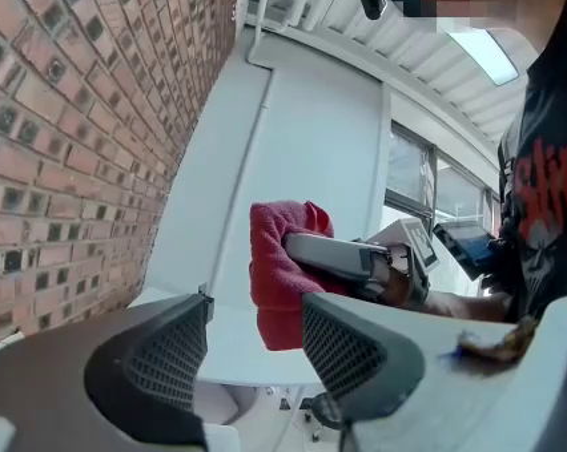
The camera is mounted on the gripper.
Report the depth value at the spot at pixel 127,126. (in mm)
471

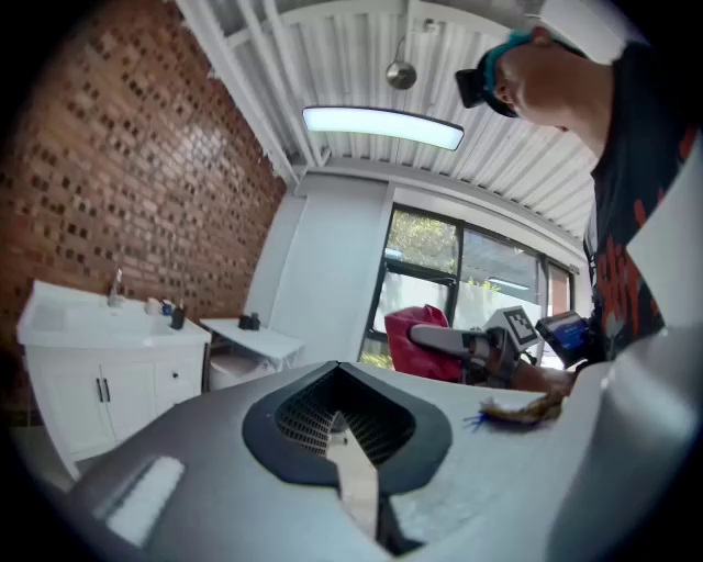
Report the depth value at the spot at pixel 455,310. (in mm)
1750

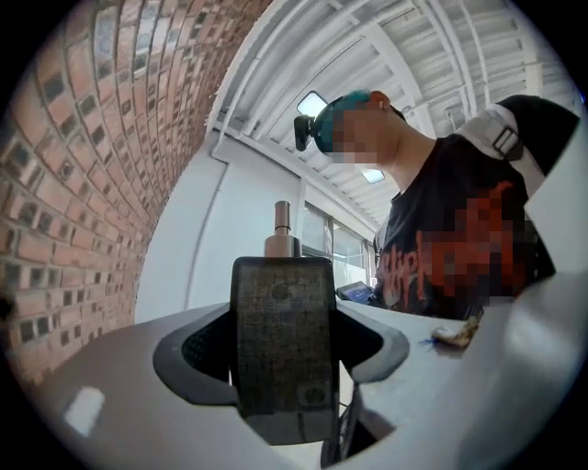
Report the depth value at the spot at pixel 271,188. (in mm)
1596

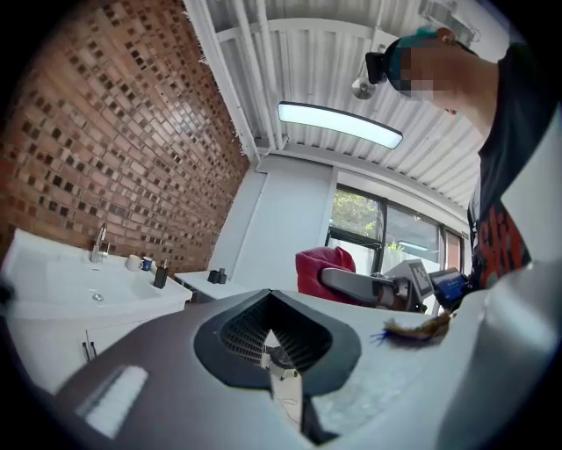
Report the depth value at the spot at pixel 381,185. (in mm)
1760

